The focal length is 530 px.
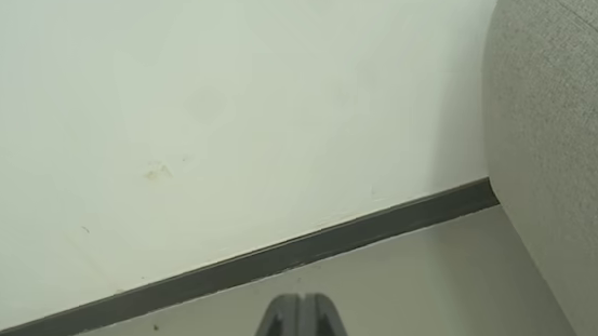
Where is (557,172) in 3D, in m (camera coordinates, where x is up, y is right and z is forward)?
(-0.002, 0.178, 0.370)

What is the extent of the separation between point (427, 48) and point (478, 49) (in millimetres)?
52

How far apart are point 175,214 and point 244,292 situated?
14.3cm

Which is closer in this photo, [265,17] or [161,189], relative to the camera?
[265,17]

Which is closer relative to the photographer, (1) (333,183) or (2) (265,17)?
(2) (265,17)

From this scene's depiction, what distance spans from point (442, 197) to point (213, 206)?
287 millimetres

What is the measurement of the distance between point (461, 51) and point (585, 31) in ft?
0.80

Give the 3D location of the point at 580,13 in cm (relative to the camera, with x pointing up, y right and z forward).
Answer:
(9.5, 17.5, 35.3)

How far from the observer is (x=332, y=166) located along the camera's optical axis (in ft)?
2.16

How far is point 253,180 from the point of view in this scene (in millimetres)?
667

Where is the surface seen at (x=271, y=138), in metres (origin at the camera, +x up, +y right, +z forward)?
(0.032, -0.029, 0.638)

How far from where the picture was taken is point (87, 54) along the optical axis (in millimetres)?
586

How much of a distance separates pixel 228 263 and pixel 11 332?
0.37 meters

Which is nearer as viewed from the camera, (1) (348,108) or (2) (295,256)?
(1) (348,108)

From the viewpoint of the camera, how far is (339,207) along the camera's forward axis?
0.69 m

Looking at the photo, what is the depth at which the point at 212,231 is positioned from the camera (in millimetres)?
708

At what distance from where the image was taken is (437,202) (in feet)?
2.23

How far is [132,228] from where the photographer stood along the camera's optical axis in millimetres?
705

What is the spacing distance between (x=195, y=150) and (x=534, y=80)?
14.99 inches

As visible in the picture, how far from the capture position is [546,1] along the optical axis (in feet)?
1.30

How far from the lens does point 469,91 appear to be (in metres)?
0.61
